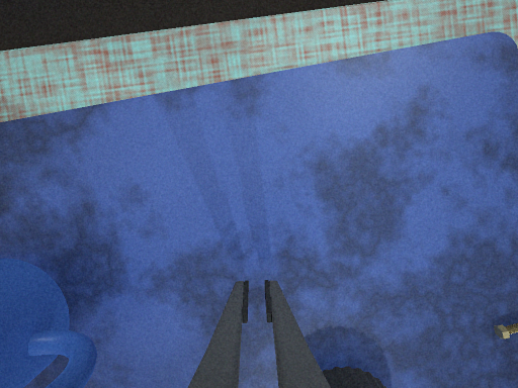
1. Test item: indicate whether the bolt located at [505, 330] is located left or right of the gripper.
Right
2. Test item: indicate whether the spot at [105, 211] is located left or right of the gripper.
Left
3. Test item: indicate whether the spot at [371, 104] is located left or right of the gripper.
Right
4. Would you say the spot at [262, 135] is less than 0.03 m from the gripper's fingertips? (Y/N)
N
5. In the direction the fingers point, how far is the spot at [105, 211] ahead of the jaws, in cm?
1.5 cm
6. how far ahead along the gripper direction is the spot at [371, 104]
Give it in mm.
22 mm
